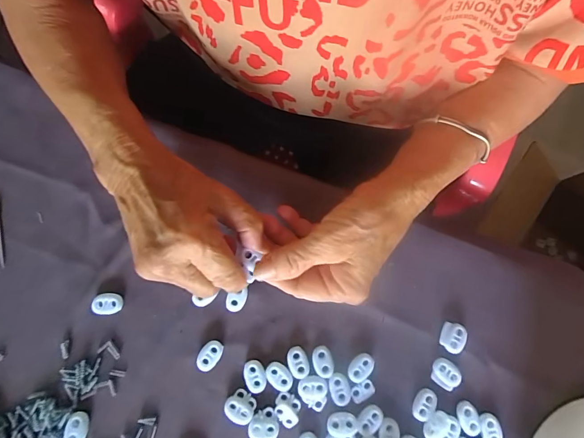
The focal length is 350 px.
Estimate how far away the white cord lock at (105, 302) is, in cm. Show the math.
Endpoints: (91, 304), (123, 304)
Actual span ≈ 2.6 cm
Apparent span = 123 − 91 = 32 px
Depth = focal length × actual span ÷ apparent span = 350 × 2.6 ÷ 32 = 28.4 cm
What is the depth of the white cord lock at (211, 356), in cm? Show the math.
Endpoints: (220, 341), (199, 370)
Actual span ≈ 2.7 cm
Apparent span = √((220 − 199)² + (370 − 341)²) = 36 px
Depth = focal length × actual span ÷ apparent span = 350 × 2.7 ÷ 36 = 26.3 cm
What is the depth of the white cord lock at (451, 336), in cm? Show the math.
Endpoints: (453, 322), (453, 354)
Actual span ≈ 2.5 cm
Apparent span = 354 − 322 = 32 px
Depth = focal length × actual span ÷ apparent span = 350 × 2.5 ÷ 32 = 27.3 cm
